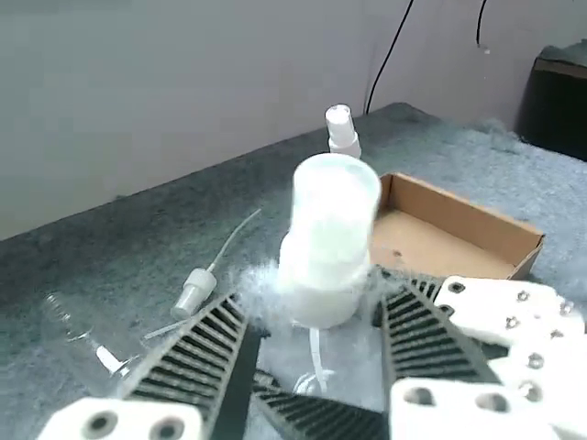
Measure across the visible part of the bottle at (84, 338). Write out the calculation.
True size ≈ 4.5 cm
Edges: (64, 365), (103, 316)
Size in the image = √((103 - 64)² + (365 - 316)²) = 63 px
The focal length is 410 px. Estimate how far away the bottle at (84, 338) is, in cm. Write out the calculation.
Distance = focal length × true size / size in the image = 410 × 4.5 / 63 = 29.3 cm
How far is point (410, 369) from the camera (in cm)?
8.8
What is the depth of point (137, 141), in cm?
47.1
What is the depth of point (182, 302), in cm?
32.5
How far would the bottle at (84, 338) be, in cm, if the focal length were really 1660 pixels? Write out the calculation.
Distance = focal length × true size / size in the image = 1660 × 4.5 / 63 = 118.6 cm
